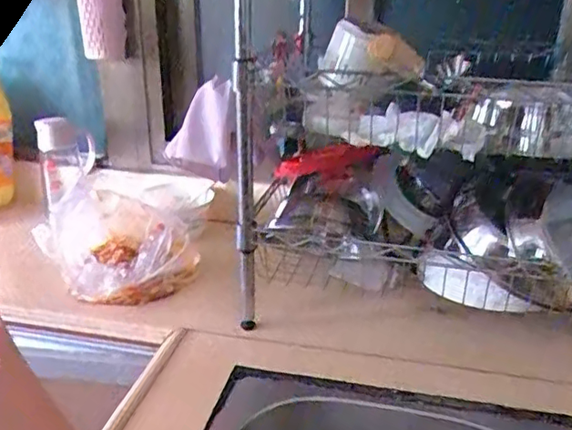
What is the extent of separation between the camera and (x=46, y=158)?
43.00 inches

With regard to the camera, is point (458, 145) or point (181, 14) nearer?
point (458, 145)

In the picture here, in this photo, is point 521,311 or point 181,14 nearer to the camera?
point 521,311

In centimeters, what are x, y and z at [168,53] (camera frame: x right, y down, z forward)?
(-22.0, -30.2, 109.4)

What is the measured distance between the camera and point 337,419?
672mm

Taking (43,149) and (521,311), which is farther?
(43,149)

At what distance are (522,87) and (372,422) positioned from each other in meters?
0.397

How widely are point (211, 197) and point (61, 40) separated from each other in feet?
1.277

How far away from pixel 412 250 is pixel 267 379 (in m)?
0.231

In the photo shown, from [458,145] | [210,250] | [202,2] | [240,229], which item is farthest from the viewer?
[210,250]

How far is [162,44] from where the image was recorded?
1091 millimetres

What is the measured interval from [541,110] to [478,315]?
0.259 metres

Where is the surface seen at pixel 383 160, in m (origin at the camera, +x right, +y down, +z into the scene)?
(0.138, -0.077, 0.831)

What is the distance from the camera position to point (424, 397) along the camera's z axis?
0.665 meters

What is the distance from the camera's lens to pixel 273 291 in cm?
78.7

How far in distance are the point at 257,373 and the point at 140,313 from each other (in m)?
0.205

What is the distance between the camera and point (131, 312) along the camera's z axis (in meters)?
0.814

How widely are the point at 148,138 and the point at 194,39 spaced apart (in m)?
0.203

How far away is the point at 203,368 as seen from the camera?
0.770 metres

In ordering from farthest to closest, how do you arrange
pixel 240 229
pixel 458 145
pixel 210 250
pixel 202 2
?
pixel 210 250
pixel 202 2
pixel 240 229
pixel 458 145

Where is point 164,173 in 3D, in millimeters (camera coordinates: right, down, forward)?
(-227, -77, 1093)

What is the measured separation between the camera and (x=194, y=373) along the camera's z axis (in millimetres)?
774

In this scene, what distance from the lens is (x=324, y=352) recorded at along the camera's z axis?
29.09 inches
